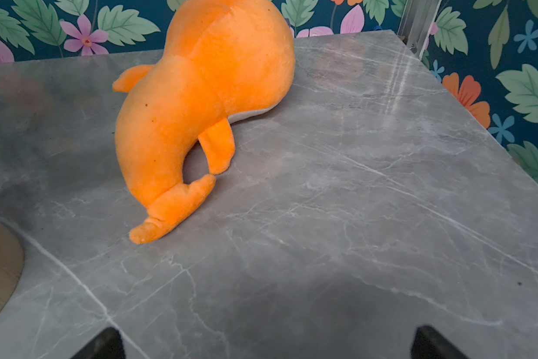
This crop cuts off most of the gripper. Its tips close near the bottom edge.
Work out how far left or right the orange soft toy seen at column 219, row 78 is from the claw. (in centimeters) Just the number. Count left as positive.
+3.4
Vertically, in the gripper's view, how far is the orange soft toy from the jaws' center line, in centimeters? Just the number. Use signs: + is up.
+5.0
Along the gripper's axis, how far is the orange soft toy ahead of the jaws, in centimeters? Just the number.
17.4
